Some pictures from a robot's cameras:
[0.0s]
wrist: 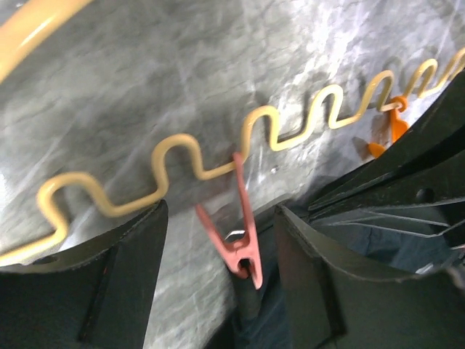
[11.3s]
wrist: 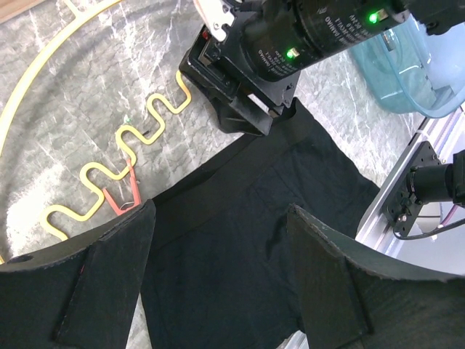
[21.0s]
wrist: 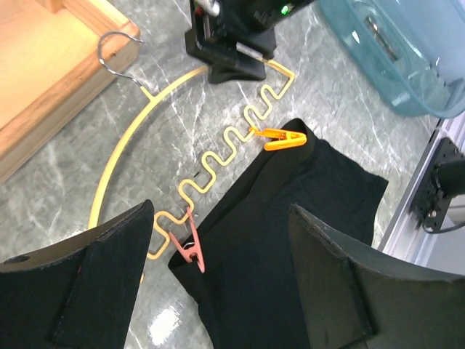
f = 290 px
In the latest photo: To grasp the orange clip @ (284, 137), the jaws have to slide right.
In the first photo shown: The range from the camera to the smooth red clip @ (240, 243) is 16.6 cm.
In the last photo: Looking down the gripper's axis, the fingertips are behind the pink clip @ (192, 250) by 5.8 cm.
